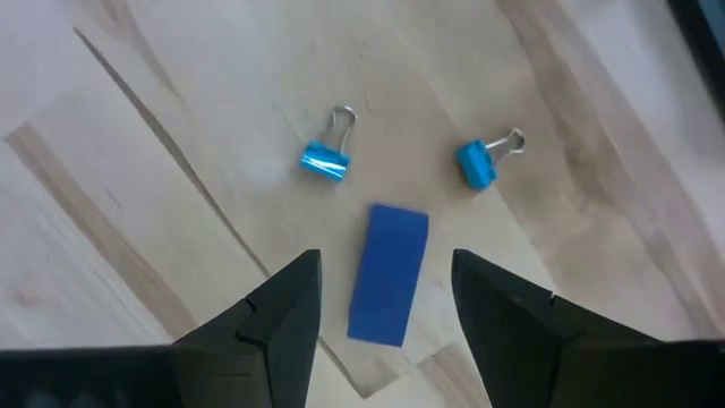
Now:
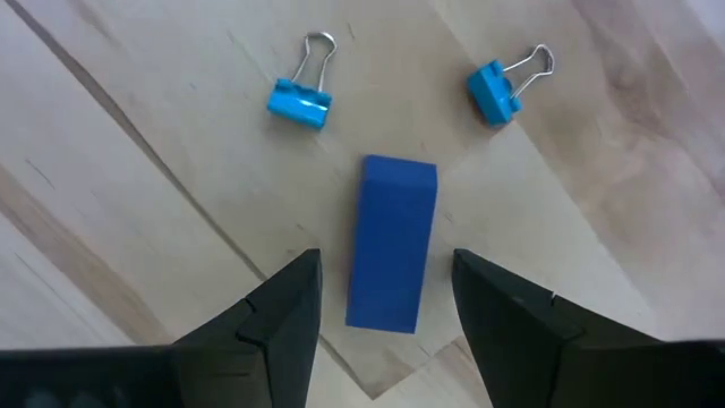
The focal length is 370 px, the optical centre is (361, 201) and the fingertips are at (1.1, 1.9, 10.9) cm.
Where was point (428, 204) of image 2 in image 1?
[420, 244]
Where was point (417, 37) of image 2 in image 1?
[420, 117]
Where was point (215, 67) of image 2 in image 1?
[260, 128]
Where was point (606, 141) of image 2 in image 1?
[563, 204]
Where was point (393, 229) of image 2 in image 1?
[391, 266]
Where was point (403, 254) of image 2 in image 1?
[397, 285]
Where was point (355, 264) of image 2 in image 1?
[357, 288]
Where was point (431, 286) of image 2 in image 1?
[416, 310]
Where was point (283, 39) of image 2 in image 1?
[315, 110]
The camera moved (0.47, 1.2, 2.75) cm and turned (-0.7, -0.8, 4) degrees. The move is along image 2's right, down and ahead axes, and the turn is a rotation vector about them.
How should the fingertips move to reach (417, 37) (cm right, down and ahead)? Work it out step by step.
Match in image 1: (420, 117)
Lens distortion: small
Without the rotation = (420, 117) rotated by (0.7, 0.8, -4) degrees = (419, 108)
Disparity in y = 108 − 37 = 71 px
Pixels from centre = 108 − 201 = -93 px
Depth = (focal length × move down − pixels from centre × move ahead) ÷ disparity = (370 × 1.2 − (-93) × 2.75) ÷ 71 = (444 − (-255.75)) ÷ 71 = 699.75 ÷ 71 = 9.9 cm
Right of the camera = (x − centre x) × depth ÷ focal length = (417 − 361) × 9.9 ÷ 370 = 1.5 cm
Down from the camera = (y − centre y) × depth ÷ focal length = (37 − 201) × 9.9 ÷ 370 = -4.4 cm
From the fingertips = (right, down, depth) − fingertips = (1.5, -4.4, 9.9) − (1.1, 1.9, 10.9) = (0.4, -6.3, -1.0) cm
Would closing now pinch that exact spot? no
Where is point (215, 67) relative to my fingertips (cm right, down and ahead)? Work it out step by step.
Match in image 1: (260, 128)
Lens distortion: small
Without the rotation = (260, 128) rotated by (0.7, 0.8, -4) degrees = (260, 131)
Disparity in y = 131 − 67 = 64 px
Pixels from centre = 131 − 201 = -70 px
Depth = (focal length × move down − pixels from centre × move ahead) ÷ disparity = (370 × 1.2 − (-70) × 2.75) ÷ 64 = (444 − (-192.5)) ÷ 64 = 636.5 ÷ 64 = 9.9 cm
Right of the camera = (x − centre x) × depth ÷ focal length = (215 − 361) × 9.9 ÷ 370 = -3.9 cm
Down from the camera = (y − centre y) × depth ÷ focal length = (67 − 201) × 9.9 ÷ 370 = -3.6 cm
From the fingertips = (right, down, depth) − fingertips = (-3.9, -3.6, 9.9) − (1.1, 1.9, 10.9) = (-5.0, -5.5, -1.0) cm
Would closing now pinch that exact spot? no
